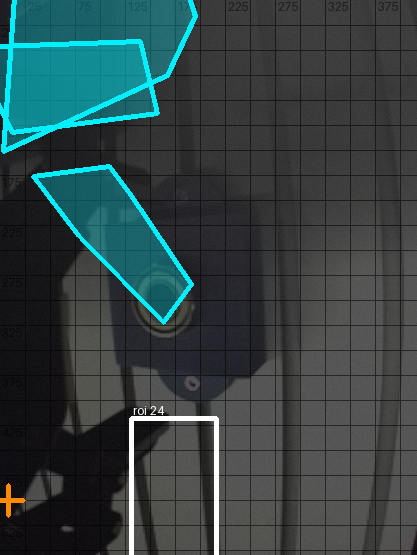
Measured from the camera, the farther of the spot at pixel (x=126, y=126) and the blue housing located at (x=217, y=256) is the spot at pixel (x=126, y=126).
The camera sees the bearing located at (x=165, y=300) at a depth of 19.8 centimetres.
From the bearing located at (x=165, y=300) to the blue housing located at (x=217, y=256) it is 3.3 centimetres.
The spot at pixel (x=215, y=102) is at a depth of 20.4 centimetres.
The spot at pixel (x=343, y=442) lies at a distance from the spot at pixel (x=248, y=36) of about 21.4 centimetres.
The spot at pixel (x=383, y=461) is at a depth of 19.7 centimetres.
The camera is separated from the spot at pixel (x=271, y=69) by 19.5 centimetres.
